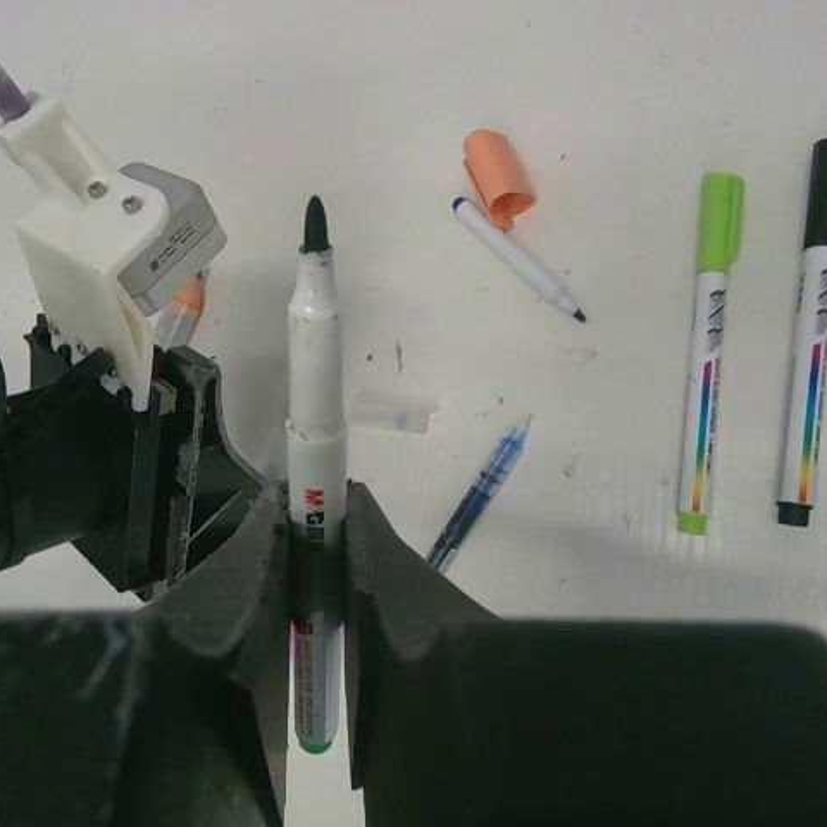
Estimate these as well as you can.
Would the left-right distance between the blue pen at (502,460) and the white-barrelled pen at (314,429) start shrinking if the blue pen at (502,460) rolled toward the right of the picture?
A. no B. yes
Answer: A
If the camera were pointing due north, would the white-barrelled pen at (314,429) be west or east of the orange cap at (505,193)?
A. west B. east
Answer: A
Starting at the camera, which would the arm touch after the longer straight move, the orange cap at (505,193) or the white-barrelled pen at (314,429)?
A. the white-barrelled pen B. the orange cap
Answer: B
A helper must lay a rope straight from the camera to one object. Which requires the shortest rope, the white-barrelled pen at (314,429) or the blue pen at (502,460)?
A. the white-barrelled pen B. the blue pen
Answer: A
